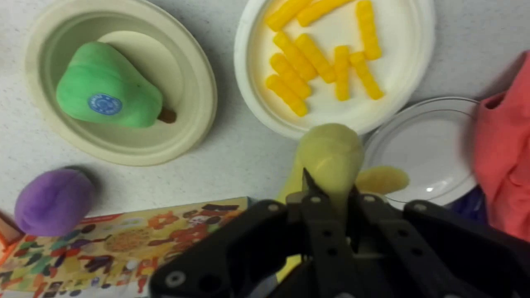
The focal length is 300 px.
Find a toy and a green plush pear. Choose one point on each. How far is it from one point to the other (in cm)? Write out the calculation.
Toy: at (331, 151), depth ≈ 14.5 cm
Green plush pear: at (108, 85), depth ≈ 24.1 cm
Gap in the image plane ≈ 16.5 cm
Depth gap = 24.1 - 14.5 = 9.6 cm
Straight-line distance = √(gap in the image plane² + depth gap²) = √(16.5² + 9.6²) = 19.1 cm
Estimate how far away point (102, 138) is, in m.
0.302
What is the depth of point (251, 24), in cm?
25.1
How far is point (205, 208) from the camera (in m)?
0.367
